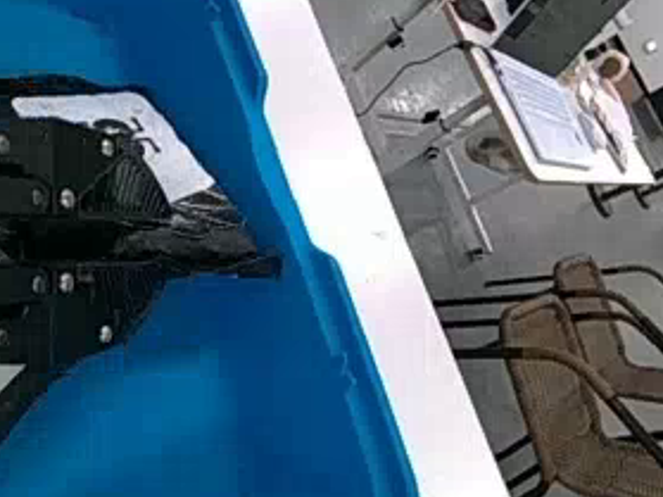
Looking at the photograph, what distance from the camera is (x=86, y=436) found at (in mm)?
196

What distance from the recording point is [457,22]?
937mm

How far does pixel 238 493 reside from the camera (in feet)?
0.758

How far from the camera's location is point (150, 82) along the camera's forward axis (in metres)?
0.265

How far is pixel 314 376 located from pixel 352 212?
186 mm

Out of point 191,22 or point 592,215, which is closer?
point 191,22

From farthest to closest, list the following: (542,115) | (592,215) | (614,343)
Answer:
(592,215) → (614,343) → (542,115)

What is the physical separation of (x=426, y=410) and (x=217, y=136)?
0.766 feet

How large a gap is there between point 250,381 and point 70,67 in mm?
178

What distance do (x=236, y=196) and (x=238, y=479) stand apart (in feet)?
0.419

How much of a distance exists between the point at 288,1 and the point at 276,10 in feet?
0.091

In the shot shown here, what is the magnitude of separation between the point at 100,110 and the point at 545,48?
1.097m

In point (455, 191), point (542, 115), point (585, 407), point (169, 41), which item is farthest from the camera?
point (455, 191)

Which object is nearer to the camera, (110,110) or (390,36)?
(110,110)

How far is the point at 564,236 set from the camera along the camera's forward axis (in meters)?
3.083

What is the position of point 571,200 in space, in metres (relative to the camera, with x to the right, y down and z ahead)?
(1.631, -0.324, 3.487)

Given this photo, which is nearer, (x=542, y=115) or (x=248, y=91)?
(x=248, y=91)

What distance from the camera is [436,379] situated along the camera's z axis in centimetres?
37.6

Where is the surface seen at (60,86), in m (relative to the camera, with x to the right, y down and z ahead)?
(-0.105, -0.063, 0.198)

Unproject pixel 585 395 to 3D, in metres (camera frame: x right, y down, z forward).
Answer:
(0.682, 0.395, 1.383)

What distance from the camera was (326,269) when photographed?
0.725ft

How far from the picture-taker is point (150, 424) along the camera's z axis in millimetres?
215

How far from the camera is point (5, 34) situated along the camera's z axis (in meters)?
0.236
